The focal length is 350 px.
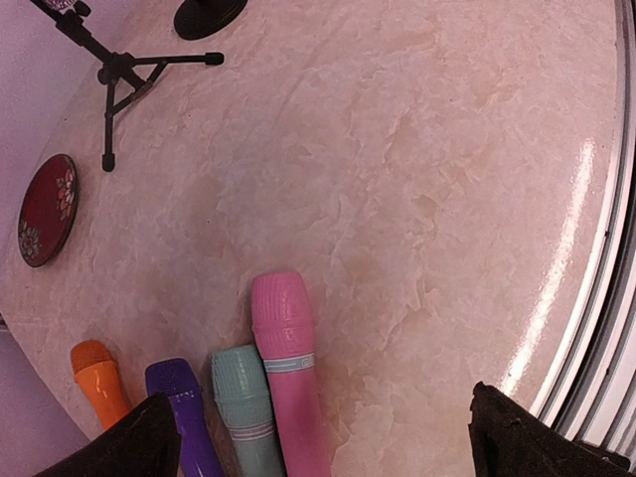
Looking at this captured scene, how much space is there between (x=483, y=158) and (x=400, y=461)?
9.74 inches

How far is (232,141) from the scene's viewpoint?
1.071 ft

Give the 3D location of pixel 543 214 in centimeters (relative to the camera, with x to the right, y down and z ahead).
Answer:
(17.6, -2.0, 23.6)

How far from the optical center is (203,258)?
307mm

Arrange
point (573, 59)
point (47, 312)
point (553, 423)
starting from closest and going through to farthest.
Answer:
1. point (553, 423)
2. point (573, 59)
3. point (47, 312)

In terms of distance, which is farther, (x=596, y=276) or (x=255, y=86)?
(x=255, y=86)

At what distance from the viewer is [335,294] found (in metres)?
0.268

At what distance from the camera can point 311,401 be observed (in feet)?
0.747

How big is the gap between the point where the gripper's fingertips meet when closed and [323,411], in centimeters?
17.8

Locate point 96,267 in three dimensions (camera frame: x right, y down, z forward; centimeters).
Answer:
(-25.3, 3.3, 34.6)

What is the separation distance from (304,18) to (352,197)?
8.91 inches

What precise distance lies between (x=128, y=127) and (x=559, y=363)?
20.01 inches

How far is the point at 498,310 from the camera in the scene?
23.3 centimetres

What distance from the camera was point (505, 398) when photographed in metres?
0.080

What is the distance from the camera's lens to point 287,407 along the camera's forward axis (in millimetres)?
224

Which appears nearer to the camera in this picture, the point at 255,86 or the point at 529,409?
the point at 529,409

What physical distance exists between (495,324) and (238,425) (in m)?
0.201

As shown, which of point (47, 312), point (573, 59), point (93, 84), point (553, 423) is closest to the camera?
point (553, 423)

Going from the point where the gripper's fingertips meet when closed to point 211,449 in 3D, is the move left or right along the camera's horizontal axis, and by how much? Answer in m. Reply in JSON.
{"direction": "left", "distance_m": 0.090}

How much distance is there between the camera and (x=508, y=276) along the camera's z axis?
0.236 meters

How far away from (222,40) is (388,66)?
0.210 metres

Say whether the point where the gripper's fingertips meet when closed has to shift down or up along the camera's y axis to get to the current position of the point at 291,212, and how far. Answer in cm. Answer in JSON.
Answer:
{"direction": "up", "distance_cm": 7.3}

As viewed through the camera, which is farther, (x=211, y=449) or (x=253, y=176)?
(x=253, y=176)

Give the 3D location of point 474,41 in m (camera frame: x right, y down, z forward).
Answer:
(0.151, -0.193, 0.281)

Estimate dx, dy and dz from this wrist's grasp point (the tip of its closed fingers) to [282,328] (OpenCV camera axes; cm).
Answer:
(-2.6, 0.9, 13.7)

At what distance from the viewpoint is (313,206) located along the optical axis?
0.289 m

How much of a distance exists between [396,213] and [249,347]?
0.150m
